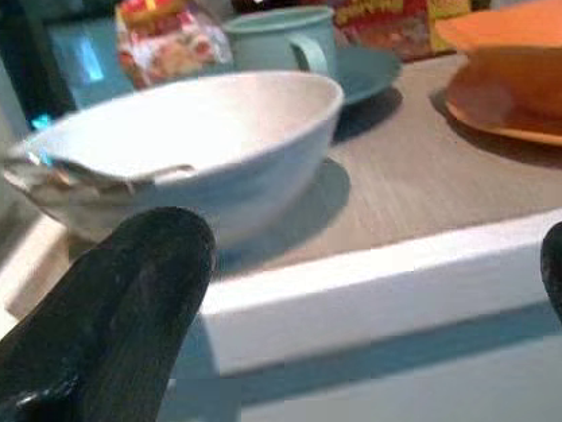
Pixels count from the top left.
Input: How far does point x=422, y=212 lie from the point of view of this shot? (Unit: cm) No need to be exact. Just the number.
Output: 27
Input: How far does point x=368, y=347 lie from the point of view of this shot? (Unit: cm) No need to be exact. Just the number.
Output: 27
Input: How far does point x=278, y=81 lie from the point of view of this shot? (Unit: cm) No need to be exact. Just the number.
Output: 32
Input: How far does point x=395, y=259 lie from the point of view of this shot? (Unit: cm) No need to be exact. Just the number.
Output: 24
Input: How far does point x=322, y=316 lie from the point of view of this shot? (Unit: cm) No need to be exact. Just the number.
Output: 24
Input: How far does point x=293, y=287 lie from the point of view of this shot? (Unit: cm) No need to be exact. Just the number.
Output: 24
